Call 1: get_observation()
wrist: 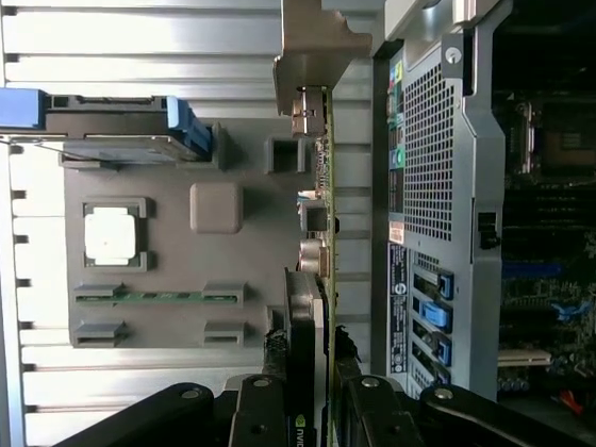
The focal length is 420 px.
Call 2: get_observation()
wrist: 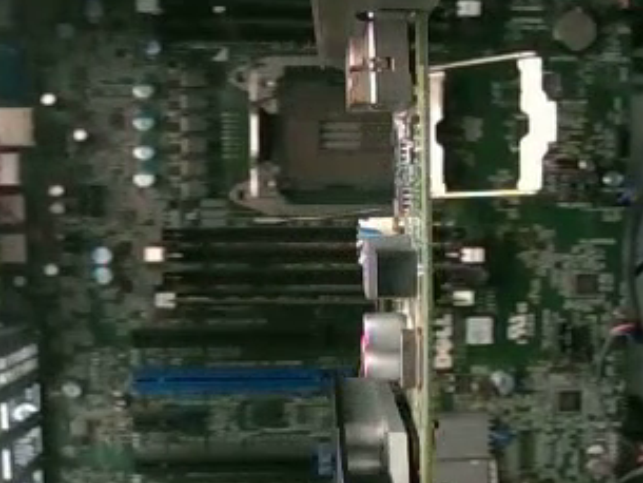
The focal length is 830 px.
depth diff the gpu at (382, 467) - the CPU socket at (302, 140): -269 millimeters
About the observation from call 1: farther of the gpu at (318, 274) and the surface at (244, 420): The gpu at (318, 274)
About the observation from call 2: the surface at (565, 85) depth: 405 millimeters
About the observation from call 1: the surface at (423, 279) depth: 365 millimeters
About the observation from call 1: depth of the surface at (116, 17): 365 millimeters
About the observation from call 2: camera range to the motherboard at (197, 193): 395 millimeters
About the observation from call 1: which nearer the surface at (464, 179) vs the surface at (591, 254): The surface at (464, 179)
